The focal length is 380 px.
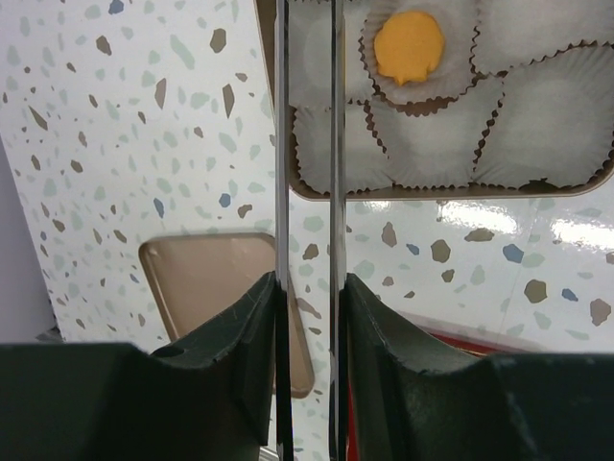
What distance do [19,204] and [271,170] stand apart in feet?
1.424

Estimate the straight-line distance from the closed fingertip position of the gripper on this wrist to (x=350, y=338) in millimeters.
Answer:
37

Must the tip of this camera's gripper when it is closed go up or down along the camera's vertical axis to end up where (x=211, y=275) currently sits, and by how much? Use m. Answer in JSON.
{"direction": "down", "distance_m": 0.023}

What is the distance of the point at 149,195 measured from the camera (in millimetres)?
395

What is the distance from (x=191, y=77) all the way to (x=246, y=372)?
0.309 meters

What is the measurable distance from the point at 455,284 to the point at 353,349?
0.681ft

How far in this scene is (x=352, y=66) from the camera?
9.56 inches

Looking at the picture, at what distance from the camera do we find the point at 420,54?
224 millimetres

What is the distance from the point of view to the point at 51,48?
14.75 inches

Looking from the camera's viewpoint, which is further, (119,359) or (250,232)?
(250,232)

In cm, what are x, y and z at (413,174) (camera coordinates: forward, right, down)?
(24.4, 6.4, -4.0)

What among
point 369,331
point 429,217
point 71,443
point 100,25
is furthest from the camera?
point 100,25

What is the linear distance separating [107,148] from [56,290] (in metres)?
0.287

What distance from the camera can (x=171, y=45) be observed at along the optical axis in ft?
1.038

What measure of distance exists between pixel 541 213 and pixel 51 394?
27.8cm

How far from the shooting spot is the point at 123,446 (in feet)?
0.112

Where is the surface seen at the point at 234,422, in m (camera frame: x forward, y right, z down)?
(0.067, -0.014, 0.033)

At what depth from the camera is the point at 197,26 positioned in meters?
0.300

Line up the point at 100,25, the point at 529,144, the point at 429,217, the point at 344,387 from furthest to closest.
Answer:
the point at 100,25 > the point at 429,217 > the point at 529,144 > the point at 344,387

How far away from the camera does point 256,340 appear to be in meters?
0.086

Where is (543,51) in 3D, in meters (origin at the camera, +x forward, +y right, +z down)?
(0.209, 0.128, -0.104)

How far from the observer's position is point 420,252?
0.962ft

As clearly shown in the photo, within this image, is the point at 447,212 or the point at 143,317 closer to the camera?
the point at 447,212

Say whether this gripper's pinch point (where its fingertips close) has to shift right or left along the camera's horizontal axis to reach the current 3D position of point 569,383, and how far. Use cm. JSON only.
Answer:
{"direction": "right", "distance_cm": 2.3}

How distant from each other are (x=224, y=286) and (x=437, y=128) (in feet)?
0.870

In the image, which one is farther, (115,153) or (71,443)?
(115,153)

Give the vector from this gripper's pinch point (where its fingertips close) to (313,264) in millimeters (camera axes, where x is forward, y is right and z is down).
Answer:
(191, 0, 7)
